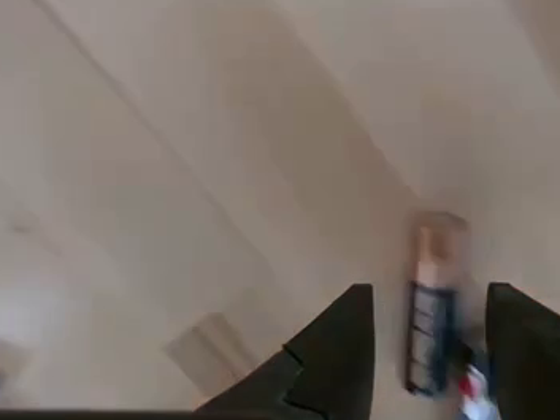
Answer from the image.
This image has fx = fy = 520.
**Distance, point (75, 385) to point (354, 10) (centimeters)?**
Straight line: 13.6 cm.

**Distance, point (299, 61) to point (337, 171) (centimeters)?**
Straight line: 2.8 cm.

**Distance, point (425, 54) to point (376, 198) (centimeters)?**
Straight line: 3.7 cm.

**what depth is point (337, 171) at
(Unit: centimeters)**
Approximately 13.0 cm.

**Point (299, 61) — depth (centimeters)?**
Looks like 12.4 cm.

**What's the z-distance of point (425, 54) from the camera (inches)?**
Roughly 4.6 in from the viewpoint.

